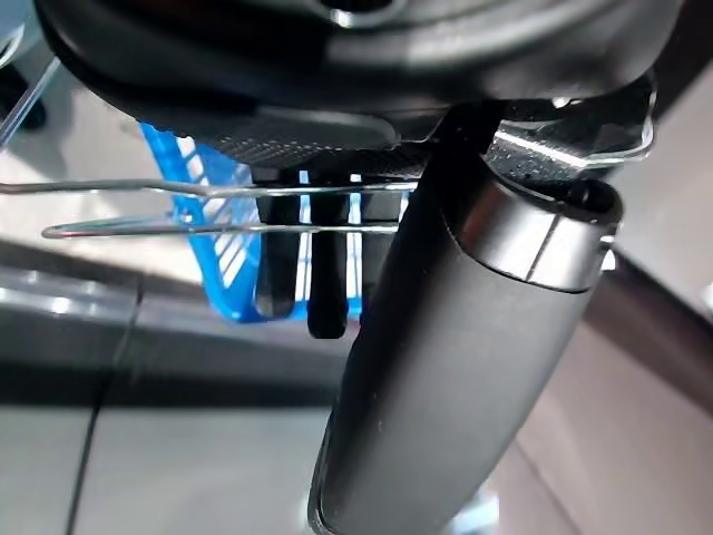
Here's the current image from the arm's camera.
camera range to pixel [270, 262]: 15.3 centimetres
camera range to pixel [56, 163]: 56.5 centimetres
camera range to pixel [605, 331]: 90.8 centimetres
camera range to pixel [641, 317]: 85.8 centimetres
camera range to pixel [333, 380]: 91.2 centimetres
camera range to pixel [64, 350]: 59.9 centimetres
